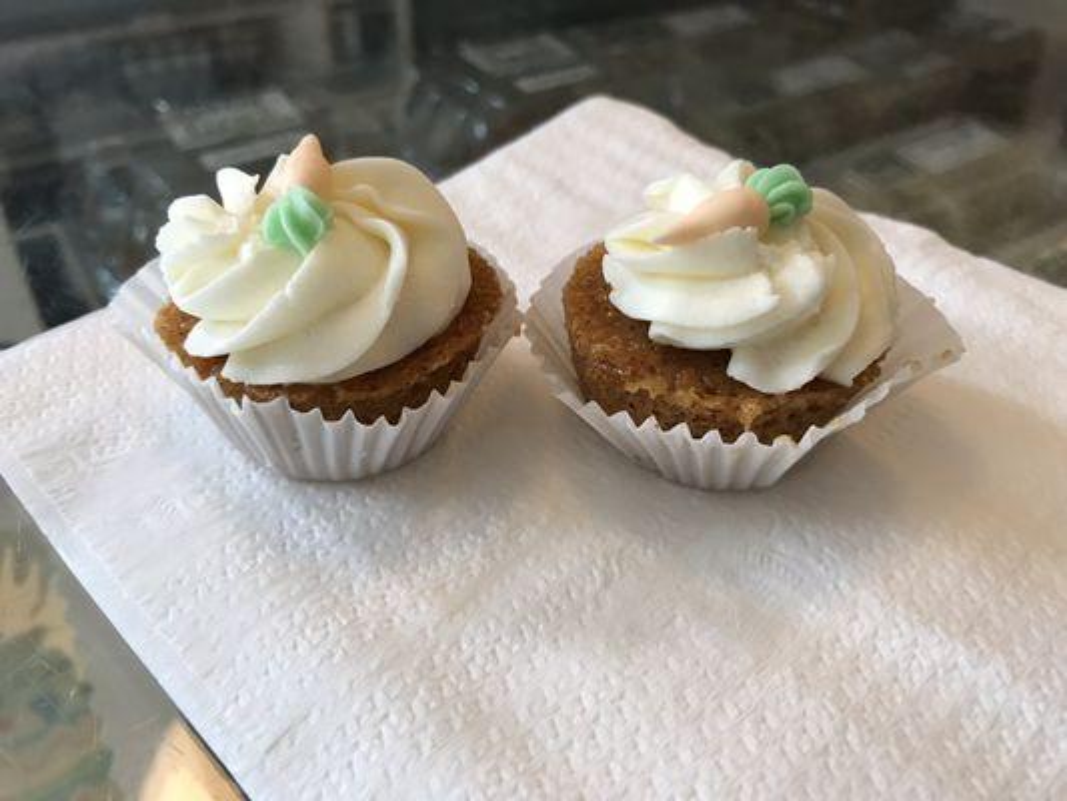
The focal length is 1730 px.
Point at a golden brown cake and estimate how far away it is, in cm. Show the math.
Location: (373, 383)
Edge pixels: (185, 363), (477, 347)
Apparent span = √((477 - 185)² + (363 - 347)²) = 292 px
Actual span ≈ 3.8 cm
Distance from the camera = focal length · actual span / apparent span = 1730 · 3.8 / 292 = 22.5 cm
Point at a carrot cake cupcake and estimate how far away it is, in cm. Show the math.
Location: (327, 293)
Edge pixels: (163, 277), (515, 313)
Apparent span = √((515 - 163)² + (313 - 277)²) = 354 px
Actual span ≈ 4.6 cm
Distance from the camera = focal length · actual span / apparent span = 1730 · 4.6 / 354 = 22.5 cm
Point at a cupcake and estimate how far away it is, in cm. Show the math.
Location: (733, 325)
Edge pixels: (537, 349), (929, 305)
Apparent span = √((929 - 537)² + (349 - 305)²) = 394 px
Actual span ≈ 5.1 cm
Distance from the camera = focal length · actual span / apparent span = 1730 · 5.1 / 394 = 22.4 cm
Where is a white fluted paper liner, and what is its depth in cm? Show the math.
Location: (747, 451)
Edge pixels: (555, 395), (959, 355)
Apparent span = √((959 - 555)² + (395 - 355)²) = 406 px
Actual span ≈ 5.5 cm
Distance from the camera = focal length · actual span / apparent span = 1730 · 5.5 / 406 = 23.4 cm
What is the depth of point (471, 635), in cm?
21.6
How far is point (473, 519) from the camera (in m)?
0.230
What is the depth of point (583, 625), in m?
0.217
